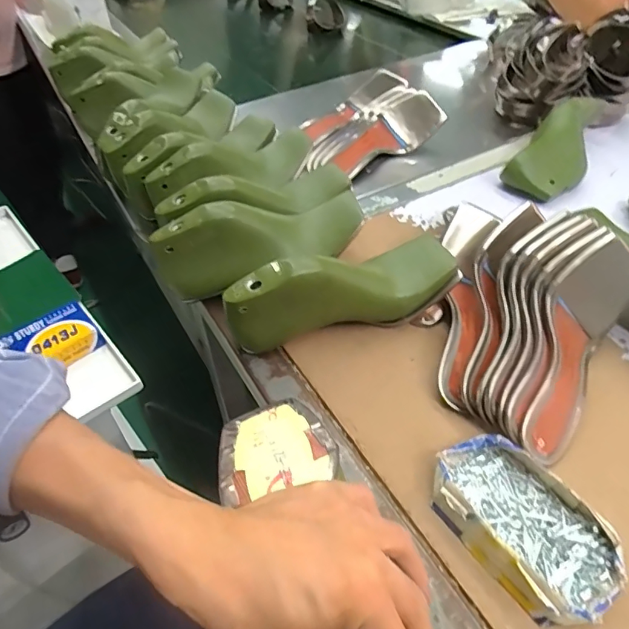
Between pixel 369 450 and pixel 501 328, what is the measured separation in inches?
6.63

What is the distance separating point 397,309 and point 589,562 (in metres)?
0.249

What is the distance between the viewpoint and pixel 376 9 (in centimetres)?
146.9

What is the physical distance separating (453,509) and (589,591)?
0.315 feet

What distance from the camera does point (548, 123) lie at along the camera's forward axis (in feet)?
2.286

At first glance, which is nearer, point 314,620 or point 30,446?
point 314,620

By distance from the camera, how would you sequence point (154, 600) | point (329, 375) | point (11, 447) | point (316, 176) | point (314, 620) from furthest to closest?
point (316, 176) > point (154, 600) > point (329, 375) > point (11, 447) > point (314, 620)

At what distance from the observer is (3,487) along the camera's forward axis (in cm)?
22.7

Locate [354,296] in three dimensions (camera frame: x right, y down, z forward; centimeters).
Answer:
(3.7, -1.8, 44.4)

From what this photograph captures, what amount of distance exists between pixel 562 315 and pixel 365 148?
394 mm

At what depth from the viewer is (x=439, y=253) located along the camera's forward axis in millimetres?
486

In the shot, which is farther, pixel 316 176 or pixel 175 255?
pixel 316 176

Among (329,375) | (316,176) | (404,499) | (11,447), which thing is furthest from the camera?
(316,176)

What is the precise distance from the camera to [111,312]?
4.853 ft

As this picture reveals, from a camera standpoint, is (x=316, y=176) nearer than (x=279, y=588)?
No

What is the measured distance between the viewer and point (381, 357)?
0.481 metres

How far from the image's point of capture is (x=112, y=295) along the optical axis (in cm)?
146.8

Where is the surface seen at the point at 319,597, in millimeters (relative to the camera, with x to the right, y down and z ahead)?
(2, 122, 207)

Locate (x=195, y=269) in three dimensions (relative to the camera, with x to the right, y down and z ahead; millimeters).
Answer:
(-125, -47, 489)

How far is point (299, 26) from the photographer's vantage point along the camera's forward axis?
1.524 m

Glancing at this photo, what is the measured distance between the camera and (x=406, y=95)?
745mm

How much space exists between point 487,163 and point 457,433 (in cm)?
48.6
